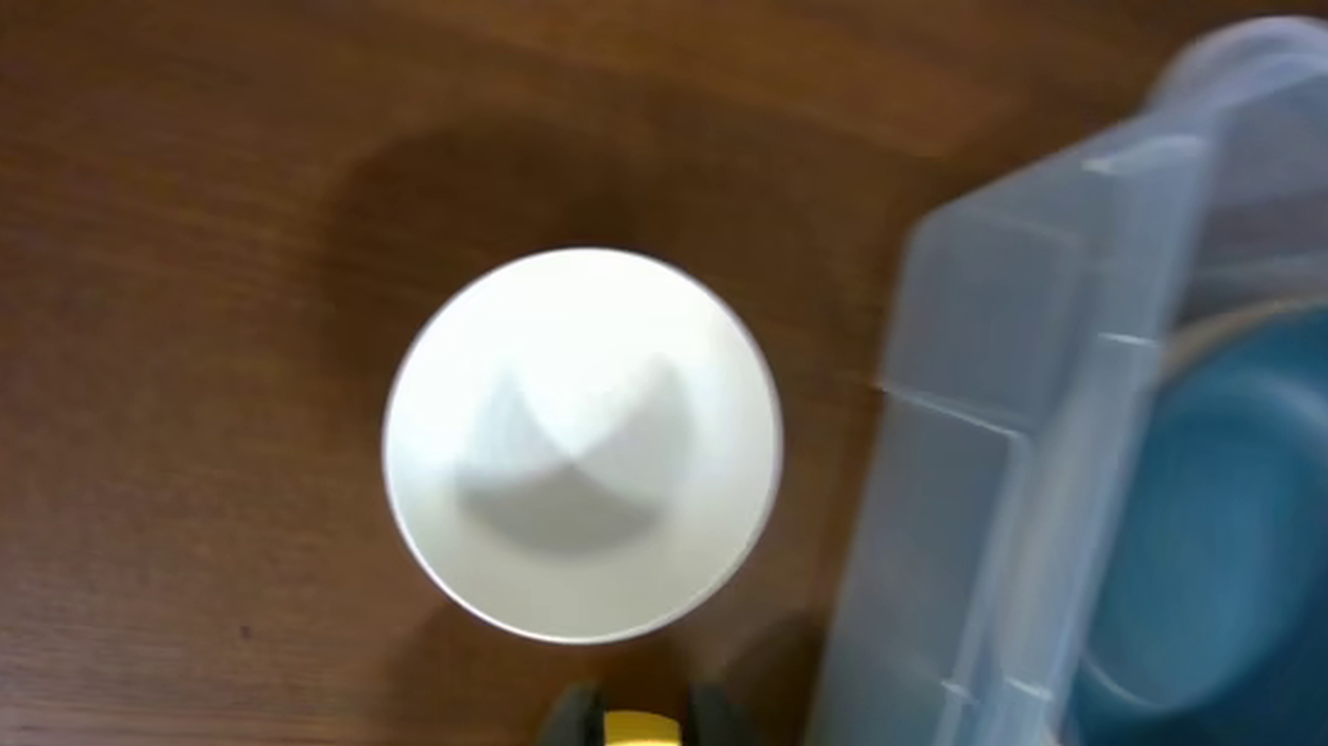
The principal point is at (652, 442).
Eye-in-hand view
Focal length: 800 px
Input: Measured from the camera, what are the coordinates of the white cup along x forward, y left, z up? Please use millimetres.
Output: (286, 24, 4)
